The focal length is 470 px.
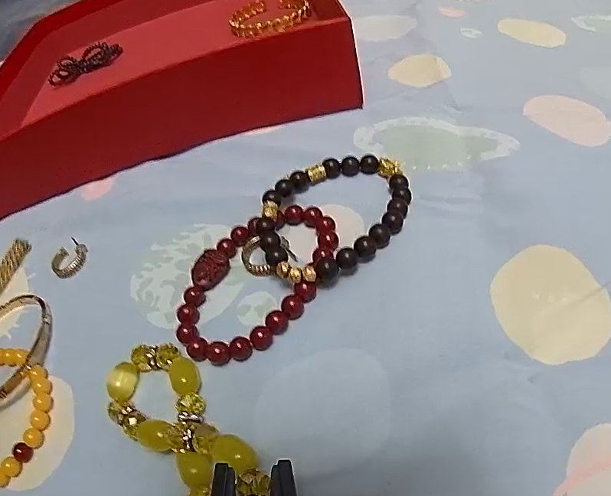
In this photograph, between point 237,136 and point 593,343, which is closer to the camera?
point 593,343

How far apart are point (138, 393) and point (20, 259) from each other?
0.12 metres

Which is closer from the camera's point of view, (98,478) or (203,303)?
(98,478)

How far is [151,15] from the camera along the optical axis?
38.6 centimetres

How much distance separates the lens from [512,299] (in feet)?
0.49

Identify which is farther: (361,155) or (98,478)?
(361,155)

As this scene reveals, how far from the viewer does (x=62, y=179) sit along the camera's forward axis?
23.1cm

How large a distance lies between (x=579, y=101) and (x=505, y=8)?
0.417ft

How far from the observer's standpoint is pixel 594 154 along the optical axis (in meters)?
0.19

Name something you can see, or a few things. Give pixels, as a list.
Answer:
- yellow chunky-stone bracelet [176, 415]
- amber bead bracelet [0, 419]

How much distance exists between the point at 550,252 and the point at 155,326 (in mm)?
150

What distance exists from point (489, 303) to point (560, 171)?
0.08 meters

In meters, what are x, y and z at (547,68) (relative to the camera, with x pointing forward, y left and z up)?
(0.240, -0.140, 0.113)

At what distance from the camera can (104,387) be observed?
0.513 ft

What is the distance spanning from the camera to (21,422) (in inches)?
6.01

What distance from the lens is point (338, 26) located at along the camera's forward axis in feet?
0.64

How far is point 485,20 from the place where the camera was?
287 millimetres

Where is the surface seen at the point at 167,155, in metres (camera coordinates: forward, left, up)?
(0.235, 0.069, 0.050)
